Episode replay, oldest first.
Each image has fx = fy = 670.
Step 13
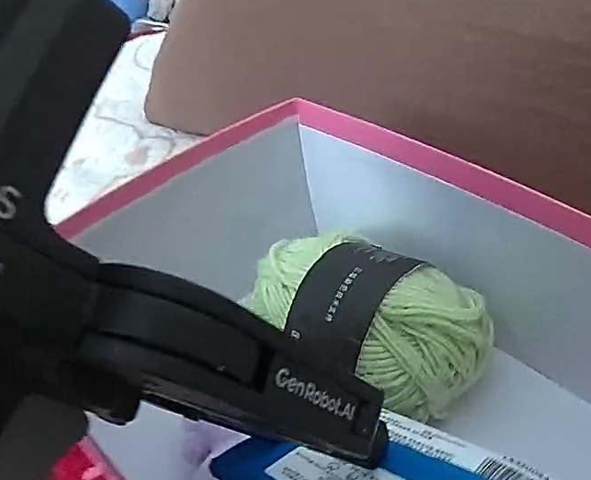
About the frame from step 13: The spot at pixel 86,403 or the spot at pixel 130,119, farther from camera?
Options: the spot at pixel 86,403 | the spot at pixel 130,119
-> the spot at pixel 130,119
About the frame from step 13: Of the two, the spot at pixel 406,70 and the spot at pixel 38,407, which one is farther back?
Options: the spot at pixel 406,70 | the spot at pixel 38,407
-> the spot at pixel 406,70
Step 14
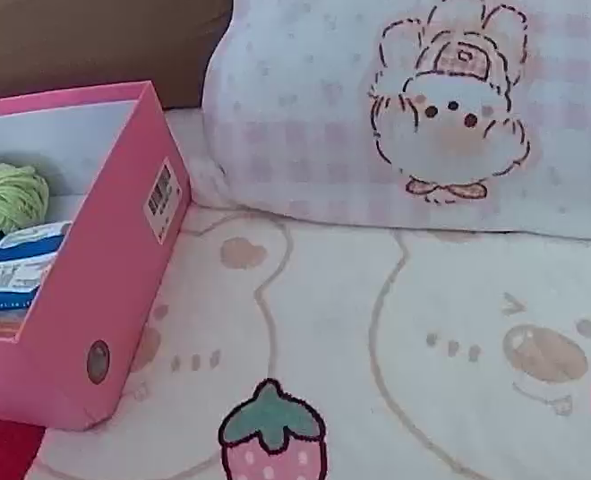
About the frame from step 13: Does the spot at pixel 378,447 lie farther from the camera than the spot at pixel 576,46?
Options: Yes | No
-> No
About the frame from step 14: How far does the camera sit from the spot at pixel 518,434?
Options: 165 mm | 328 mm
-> 328 mm
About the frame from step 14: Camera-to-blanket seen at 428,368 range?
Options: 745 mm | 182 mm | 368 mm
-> 368 mm
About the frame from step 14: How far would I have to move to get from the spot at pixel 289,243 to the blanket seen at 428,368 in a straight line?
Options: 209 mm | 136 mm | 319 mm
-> 136 mm
